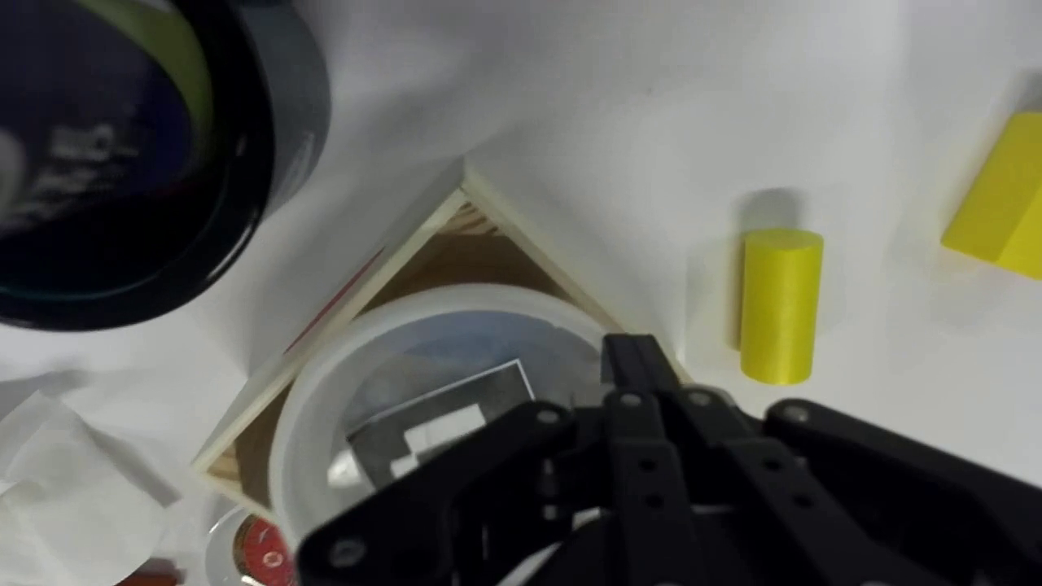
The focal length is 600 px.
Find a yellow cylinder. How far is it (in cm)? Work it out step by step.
Position in the image: (781, 309)
Opposite edges: (778, 385), (783, 228)
Span in the image = sqrt((783 - 778)^2 + (385 - 228)^2) = 157 px
Actual span: about 6.6 cm
Distance = focal length * actual span / span in the image = 600 * 6.6 / 157 = 25.2 cm
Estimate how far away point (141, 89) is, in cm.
10.5
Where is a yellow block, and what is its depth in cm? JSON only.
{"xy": [1004, 194], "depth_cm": 24.3}
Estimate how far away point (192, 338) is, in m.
0.248
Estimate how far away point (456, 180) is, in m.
0.220
